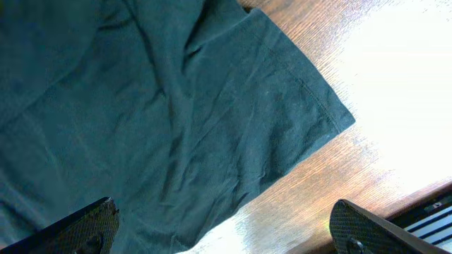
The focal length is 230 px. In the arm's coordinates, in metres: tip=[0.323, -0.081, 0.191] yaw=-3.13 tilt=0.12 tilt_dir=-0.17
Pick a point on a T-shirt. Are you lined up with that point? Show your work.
T-shirt: at (170, 105)
Where the gripper would land: (243, 90)
Error right in the picture: about -0.093 m
Error up in the picture: about -0.023 m
Picture right, in the arm's axes = (cos(yaw), sin(yaw)) = (cos(-3.13), sin(-3.13)) = (-1.000, -0.012)
Picture up, in the arm's axes = (-sin(yaw), cos(yaw)) = (0.012, -1.000)
Move = error right * picture right + error up * picture up = -0.093 * (-1.000, -0.012) + (-0.023) * (0.012, -1.000) = (0.093, 0.024) m
Goal = tip + move = (0.323, -0.081) + (0.093, 0.024) = (0.416, -0.057) m
Length of the move = sqrt(0.093^2 + 0.024^2) = 0.096 m
Lined up (within 0.02 m)? 0.096 >= 0.02, so no
